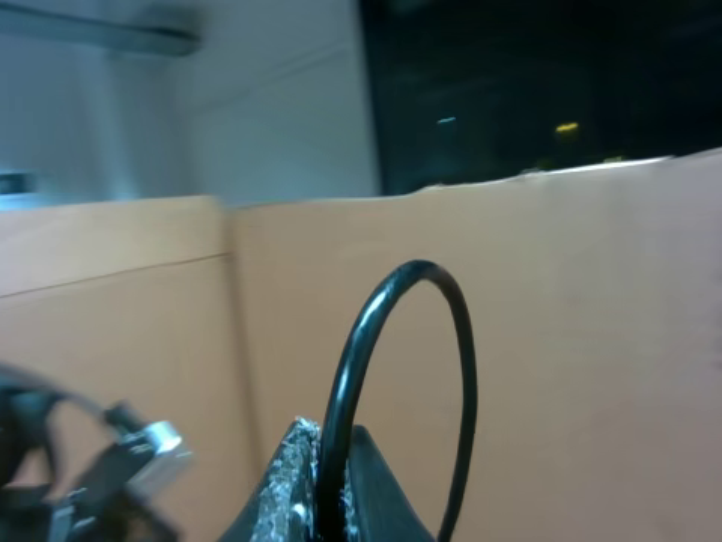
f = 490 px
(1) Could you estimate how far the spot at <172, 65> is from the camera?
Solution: 360.2 centimeters
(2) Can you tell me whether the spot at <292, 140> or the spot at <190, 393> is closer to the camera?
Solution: the spot at <190, 393>
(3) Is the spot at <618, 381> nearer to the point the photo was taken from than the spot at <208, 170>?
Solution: yep
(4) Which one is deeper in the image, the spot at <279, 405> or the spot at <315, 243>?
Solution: the spot at <279, 405>
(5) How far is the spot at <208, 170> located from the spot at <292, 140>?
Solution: 91.2 centimeters
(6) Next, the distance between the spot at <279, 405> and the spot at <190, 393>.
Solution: 20.7 centimeters
